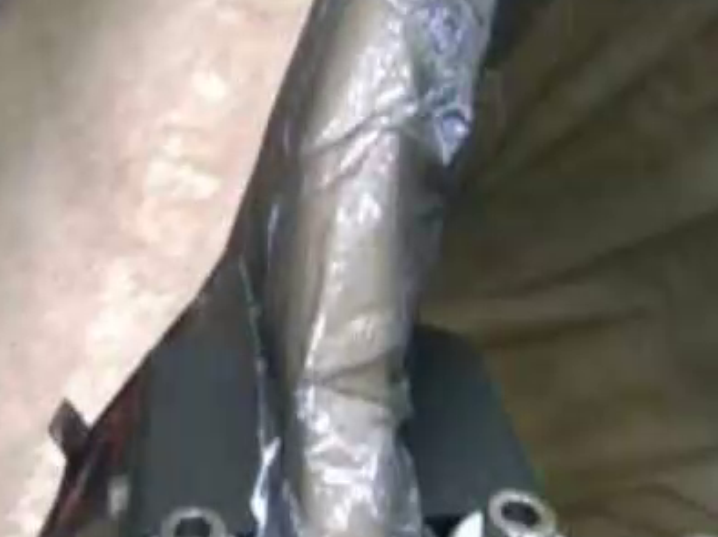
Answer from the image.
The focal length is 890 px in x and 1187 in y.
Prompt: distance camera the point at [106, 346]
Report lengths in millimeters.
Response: 487 millimeters

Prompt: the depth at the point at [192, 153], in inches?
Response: 23.3 inches

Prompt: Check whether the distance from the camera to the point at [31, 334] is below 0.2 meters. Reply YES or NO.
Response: NO

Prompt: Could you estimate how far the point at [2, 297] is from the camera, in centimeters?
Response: 46.2 centimeters

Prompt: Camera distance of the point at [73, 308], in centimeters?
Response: 48.5 centimeters

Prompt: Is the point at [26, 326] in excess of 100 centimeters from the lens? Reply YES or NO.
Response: NO

